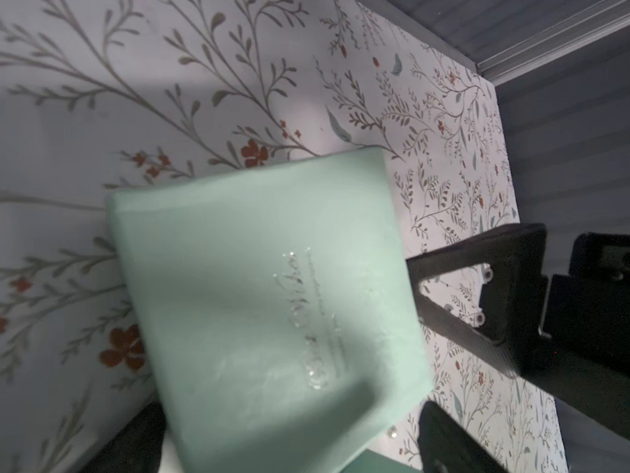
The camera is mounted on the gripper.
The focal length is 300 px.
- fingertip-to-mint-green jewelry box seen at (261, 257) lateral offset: Left by 0.007 meters
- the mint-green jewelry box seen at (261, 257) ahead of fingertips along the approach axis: 0.009 meters
